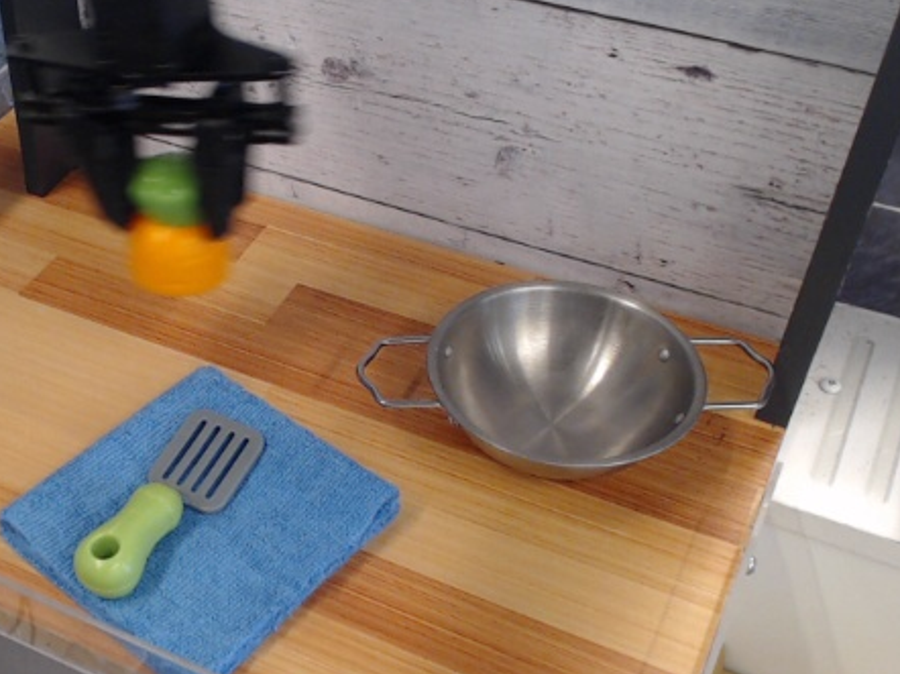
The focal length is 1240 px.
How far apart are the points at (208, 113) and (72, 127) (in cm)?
5.1
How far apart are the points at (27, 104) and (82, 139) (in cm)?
2.7
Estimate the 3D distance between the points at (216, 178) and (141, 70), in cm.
4.5
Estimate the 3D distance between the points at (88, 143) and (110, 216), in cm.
3.3
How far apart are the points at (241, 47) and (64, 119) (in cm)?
6.7
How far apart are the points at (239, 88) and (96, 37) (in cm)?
5.1
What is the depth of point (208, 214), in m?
0.449
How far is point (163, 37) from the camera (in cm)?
40.4
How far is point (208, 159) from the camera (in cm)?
43.0
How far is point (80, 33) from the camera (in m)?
0.439
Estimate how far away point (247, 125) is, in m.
0.427
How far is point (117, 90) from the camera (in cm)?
44.4
